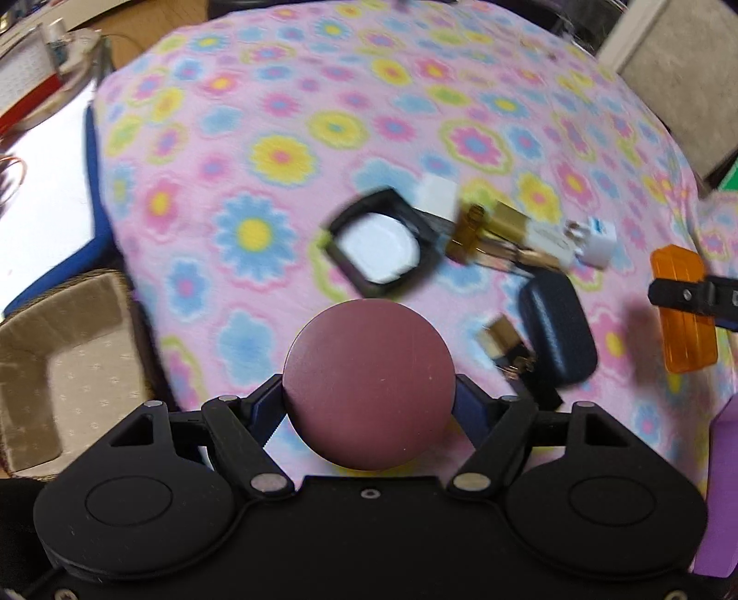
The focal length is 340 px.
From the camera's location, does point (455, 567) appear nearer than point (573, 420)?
Yes

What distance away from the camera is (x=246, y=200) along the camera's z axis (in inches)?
9.64

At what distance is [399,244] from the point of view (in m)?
0.243

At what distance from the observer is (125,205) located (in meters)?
0.261

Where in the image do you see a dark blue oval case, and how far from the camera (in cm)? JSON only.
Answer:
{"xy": [556, 333], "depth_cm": 21.0}

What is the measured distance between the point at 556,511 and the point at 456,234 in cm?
21.8

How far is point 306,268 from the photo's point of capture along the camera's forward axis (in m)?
0.235

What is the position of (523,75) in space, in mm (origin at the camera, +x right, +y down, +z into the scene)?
(227, -342, 399)

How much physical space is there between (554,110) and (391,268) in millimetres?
340

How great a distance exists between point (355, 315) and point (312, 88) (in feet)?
0.959

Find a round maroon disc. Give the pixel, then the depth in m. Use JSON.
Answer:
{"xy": [367, 383], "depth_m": 0.127}

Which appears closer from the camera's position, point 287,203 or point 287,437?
point 287,437

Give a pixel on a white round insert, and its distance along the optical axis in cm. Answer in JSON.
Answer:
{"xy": [381, 243], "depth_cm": 24.1}

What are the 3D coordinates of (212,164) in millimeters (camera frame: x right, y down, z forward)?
(-136, -117, 254)

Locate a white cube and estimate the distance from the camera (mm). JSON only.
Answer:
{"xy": [438, 194], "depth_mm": 253}

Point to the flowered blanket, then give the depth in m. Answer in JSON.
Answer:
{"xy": [277, 116], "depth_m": 0.284}

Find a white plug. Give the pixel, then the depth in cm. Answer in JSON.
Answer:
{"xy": [595, 240], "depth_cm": 24.6}

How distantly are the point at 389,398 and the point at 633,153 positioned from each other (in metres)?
0.538

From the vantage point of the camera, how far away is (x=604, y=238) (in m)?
0.242

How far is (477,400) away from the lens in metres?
0.117

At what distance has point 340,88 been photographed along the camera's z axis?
0.315 meters

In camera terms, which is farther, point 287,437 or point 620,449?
point 287,437

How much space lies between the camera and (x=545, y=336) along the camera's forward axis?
0.212m
